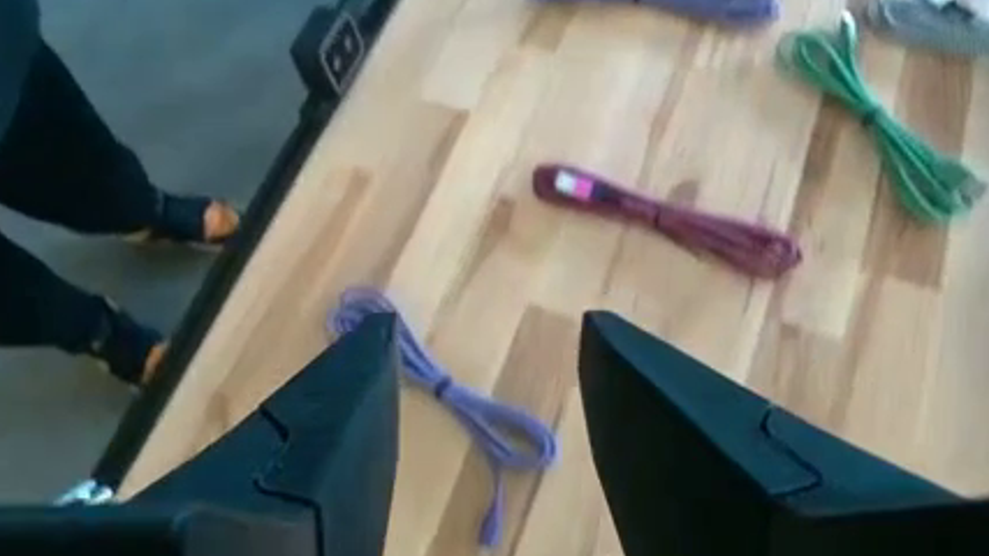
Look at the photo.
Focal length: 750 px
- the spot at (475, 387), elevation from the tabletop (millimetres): 0
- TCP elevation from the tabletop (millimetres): 340
